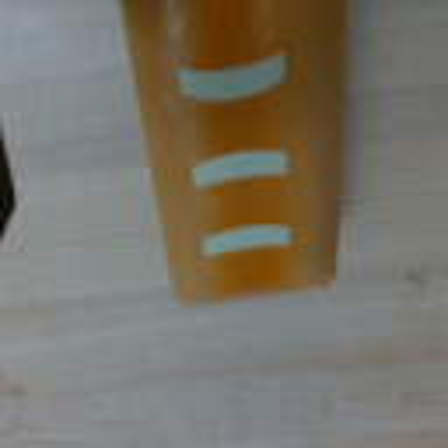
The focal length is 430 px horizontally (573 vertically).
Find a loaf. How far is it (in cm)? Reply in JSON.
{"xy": [236, 148], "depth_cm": 9.2}
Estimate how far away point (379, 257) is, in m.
0.139
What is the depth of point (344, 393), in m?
0.171
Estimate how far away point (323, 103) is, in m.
0.093
